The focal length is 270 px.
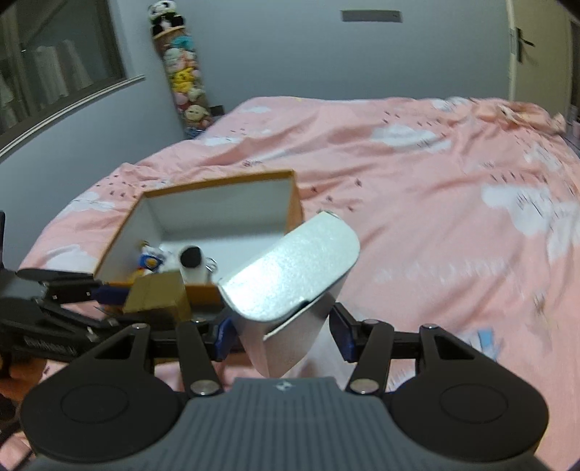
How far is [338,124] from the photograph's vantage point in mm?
647

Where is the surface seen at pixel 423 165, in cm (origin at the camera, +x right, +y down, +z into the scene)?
(32.2, -18.4, 55.6)

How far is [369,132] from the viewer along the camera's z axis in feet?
2.11

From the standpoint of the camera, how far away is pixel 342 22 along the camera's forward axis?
4.372 ft

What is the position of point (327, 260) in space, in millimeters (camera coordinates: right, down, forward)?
(14, 6, 93)

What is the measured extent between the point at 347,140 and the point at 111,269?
59.2 centimetres

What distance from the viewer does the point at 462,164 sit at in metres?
0.54

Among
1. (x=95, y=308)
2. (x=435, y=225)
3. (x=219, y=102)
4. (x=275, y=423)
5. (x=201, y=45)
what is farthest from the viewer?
(x=219, y=102)

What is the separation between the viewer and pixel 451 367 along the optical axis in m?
0.06

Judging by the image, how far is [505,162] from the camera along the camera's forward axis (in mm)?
516

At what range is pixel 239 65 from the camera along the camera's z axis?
1.68 meters

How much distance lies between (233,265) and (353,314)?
0.809 ft

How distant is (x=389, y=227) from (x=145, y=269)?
36.7 centimetres

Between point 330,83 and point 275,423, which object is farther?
point 330,83

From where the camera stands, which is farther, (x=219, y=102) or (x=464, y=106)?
(x=219, y=102)

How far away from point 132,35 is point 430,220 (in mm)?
2170

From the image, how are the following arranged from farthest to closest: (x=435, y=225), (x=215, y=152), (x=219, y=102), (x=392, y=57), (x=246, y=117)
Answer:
(x=219, y=102)
(x=392, y=57)
(x=246, y=117)
(x=215, y=152)
(x=435, y=225)

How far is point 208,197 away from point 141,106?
1656 mm

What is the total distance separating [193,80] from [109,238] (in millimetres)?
1808

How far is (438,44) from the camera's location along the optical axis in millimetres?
1211

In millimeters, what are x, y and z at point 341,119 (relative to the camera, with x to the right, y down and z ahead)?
(147, -330, 656)

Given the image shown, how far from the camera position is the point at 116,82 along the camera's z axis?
135.8 centimetres

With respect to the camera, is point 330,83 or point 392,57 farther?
point 330,83
